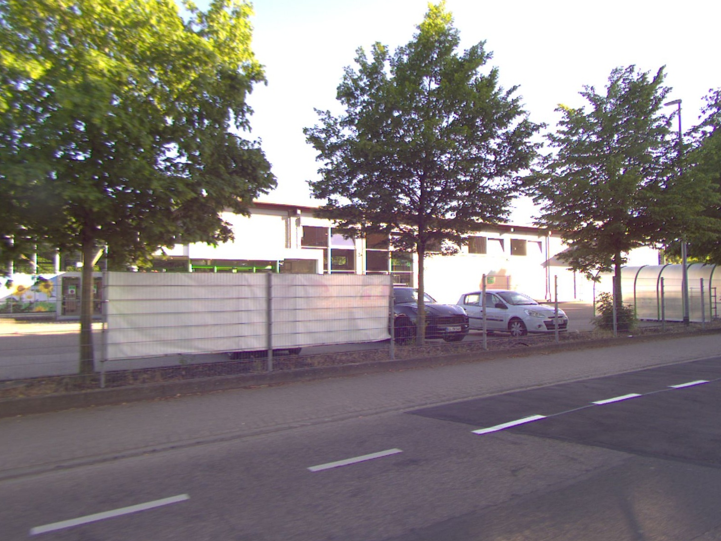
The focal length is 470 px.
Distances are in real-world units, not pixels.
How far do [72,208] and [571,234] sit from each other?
1299cm

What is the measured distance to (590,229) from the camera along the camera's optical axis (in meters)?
13.4

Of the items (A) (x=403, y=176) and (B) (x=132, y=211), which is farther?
(A) (x=403, y=176)

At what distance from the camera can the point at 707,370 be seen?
838cm

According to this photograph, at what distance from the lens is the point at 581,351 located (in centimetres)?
1071

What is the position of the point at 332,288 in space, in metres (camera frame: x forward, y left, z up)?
(8.56, 0.51, -0.31)

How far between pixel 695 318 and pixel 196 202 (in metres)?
18.7

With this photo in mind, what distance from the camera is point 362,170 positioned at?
920cm

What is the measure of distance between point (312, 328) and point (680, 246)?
14847mm

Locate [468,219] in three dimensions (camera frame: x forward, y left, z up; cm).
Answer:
(1174, -268, 121)

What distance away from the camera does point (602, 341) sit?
39.7 feet

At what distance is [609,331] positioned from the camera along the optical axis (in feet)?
43.2

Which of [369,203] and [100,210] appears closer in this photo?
[100,210]

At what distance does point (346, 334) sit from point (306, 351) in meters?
1.37

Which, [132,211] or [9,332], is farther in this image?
[9,332]

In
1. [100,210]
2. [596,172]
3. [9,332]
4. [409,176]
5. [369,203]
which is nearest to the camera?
[100,210]

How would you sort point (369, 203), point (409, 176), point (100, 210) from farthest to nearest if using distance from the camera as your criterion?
point (409, 176) > point (369, 203) > point (100, 210)

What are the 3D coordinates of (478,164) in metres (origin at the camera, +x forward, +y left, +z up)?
(11.01, -2.75, 2.38)

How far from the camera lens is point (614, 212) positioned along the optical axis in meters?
12.9

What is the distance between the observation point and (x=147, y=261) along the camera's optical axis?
26.2ft

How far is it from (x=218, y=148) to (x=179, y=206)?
186 centimetres

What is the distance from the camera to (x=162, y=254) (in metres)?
8.21

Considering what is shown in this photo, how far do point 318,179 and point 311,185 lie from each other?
0.34 meters
